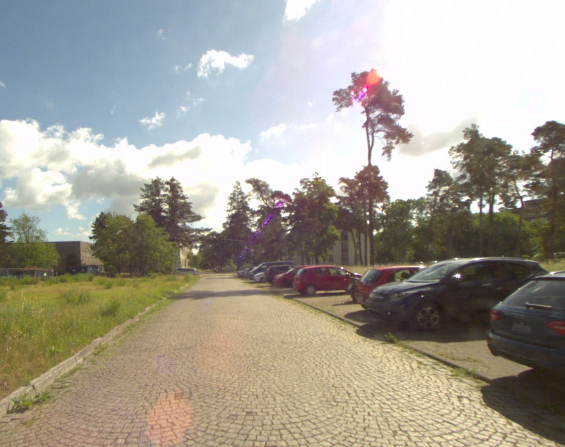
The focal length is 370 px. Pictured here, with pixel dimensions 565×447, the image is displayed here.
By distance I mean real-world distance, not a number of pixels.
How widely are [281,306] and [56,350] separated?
9.01m

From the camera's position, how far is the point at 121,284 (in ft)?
101

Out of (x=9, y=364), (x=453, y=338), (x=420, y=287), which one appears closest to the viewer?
(x=9, y=364)

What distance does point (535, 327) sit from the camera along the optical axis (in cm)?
460

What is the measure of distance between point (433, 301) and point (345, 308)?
219 inches

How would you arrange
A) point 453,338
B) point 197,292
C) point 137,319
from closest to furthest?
point 453,338 < point 137,319 < point 197,292

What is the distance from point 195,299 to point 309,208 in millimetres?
57308

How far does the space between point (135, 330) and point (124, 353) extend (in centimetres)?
303

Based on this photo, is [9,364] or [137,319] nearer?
[9,364]

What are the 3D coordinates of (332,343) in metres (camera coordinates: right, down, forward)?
(1.00, 2.52, 7.80)

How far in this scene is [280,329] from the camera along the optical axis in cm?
925

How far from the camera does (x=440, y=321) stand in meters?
8.60

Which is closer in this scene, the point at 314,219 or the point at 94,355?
the point at 94,355

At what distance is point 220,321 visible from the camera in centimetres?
1086

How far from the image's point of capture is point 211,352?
691 cm

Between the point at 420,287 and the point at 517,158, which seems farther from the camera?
the point at 517,158

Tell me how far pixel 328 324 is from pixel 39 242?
82039 mm

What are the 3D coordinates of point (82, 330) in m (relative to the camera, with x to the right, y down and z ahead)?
(-4.72, 2.49, 8.00)

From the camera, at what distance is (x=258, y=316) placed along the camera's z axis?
37.8 ft

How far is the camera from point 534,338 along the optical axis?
4.64m

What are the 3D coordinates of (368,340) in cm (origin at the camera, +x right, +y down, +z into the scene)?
(189, 265, 849)

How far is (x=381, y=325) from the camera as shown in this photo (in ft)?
33.0

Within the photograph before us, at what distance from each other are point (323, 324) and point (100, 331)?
5.92 m
